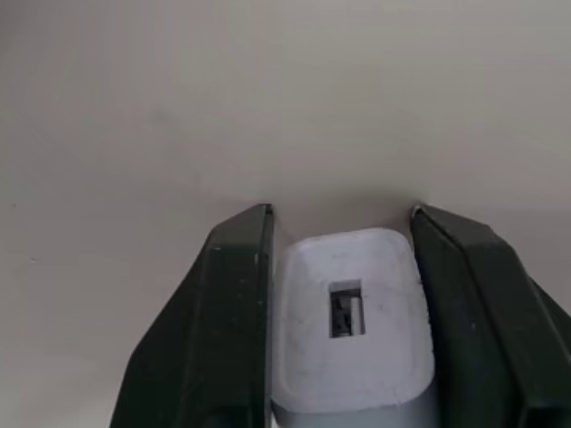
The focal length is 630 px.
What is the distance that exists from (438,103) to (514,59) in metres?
0.013

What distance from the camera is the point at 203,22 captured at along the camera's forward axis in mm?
88

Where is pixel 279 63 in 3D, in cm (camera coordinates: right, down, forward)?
(-0.1, -2.2, 9.2)

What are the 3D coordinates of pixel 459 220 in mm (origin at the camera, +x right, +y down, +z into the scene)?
(25, 1, 90)

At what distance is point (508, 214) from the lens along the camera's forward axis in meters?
0.105

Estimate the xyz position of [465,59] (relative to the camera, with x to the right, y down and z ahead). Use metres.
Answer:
(0.026, -0.023, 0.091)

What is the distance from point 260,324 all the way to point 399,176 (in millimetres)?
42

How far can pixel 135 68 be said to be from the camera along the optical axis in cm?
9.2

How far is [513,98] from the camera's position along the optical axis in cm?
9.4

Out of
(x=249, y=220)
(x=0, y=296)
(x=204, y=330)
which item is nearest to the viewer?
(x=204, y=330)

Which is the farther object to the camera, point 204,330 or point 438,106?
point 438,106

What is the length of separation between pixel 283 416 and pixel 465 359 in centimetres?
2.4

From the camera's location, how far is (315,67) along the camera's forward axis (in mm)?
92

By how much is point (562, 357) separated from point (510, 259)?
0.61 inches

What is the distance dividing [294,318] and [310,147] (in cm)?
2.8

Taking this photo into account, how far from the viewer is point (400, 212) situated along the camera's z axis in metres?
0.106

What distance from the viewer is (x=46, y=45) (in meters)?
0.090

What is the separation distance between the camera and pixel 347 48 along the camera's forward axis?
0.296ft

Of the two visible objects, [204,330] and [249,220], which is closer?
[204,330]

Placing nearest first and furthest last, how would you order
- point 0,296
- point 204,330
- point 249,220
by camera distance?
point 204,330 → point 249,220 → point 0,296

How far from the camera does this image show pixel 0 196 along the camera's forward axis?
106 millimetres
